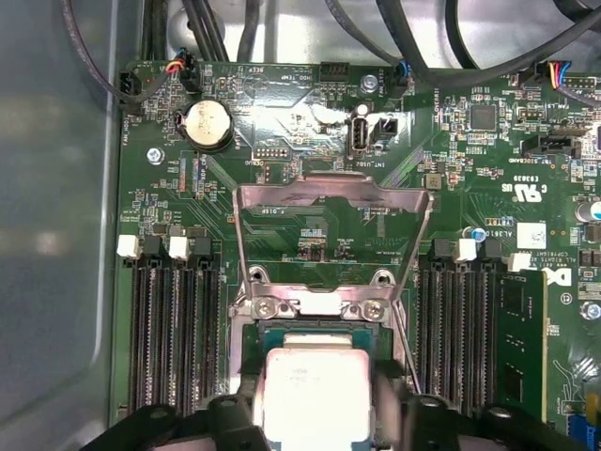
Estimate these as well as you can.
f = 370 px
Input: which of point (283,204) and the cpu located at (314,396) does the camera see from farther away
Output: point (283,204)
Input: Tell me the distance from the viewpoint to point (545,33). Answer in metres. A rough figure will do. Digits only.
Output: 0.18
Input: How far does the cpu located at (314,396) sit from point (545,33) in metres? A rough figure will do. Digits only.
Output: 0.20
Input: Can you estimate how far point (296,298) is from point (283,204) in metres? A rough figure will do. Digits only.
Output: 0.04
